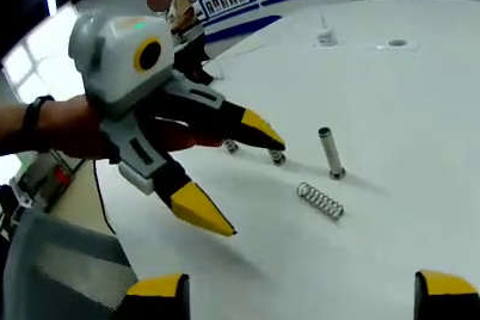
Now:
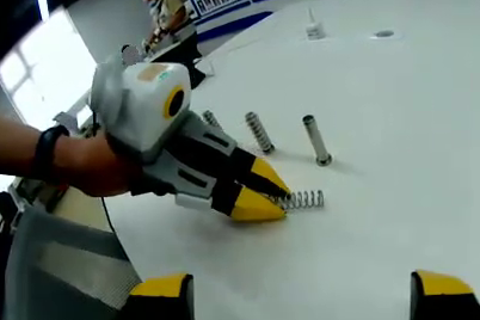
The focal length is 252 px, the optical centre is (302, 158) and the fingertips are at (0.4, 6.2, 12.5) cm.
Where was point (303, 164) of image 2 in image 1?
[317, 176]
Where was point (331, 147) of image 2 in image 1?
[344, 160]
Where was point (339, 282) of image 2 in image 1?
[350, 293]
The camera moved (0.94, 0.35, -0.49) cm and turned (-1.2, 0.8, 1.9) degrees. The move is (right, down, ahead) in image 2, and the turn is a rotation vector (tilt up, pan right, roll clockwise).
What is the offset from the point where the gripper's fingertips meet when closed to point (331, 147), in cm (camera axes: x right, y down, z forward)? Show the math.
Same point in image 1: (344, 160)
Lens distortion: small
Corrected for the turn = (344, 160) rotated by (1.2, -0.8, -1.9) degrees = (340, 153)
Disparity in x = 340 - 331 = 9 px, too small to triangulate
Depth ≈ 28.1 cm
Right of the camera = (x - centre x) × depth / focal length = (331 - 302) × 28.1 / 252 = 3.2 cm
Down from the camera = (y - centre y) × depth / focal length = (147 - 158) × 28.1 / 252 = -1.2 cm
Offset = (right, down, depth) - fingertips = (3.2, -1.2, 28.1) - (0.4, 6.2, 12.5) = (2.8, -7.4, 15.6) cm
Would closing now pinch that exact spot? no
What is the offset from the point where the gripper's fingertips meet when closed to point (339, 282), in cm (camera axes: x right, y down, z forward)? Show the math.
Same point in image 1: (350, 293)
Lens distortion: too large to triangulate
Depth ≈ 17.2 cm
Right of the camera ≈ 2.8 cm
Down from the camera ≈ 9.4 cm
Offset = (right, down, depth) - fingertips = (2.8, 9.4, 17.2) - (0.4, 6.2, 12.5) = (2.4, 3.2, 4.7) cm
Would closing now pinch that exact spot? no
